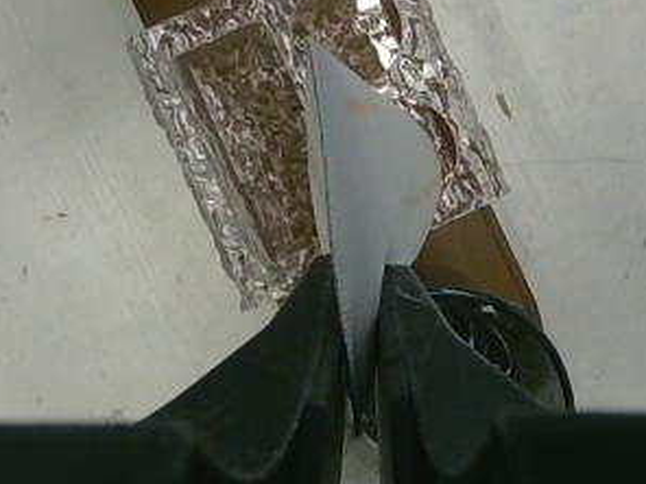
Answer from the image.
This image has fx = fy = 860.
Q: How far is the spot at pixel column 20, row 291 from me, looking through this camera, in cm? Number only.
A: 41.1
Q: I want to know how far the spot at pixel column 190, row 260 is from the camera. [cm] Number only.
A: 40.3
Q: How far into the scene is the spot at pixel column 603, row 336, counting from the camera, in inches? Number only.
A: 15.5
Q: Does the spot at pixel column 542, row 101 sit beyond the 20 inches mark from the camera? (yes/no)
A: No.
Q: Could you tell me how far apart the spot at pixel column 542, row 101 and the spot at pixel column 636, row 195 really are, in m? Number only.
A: 0.061
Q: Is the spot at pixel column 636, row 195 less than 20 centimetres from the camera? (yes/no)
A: No.
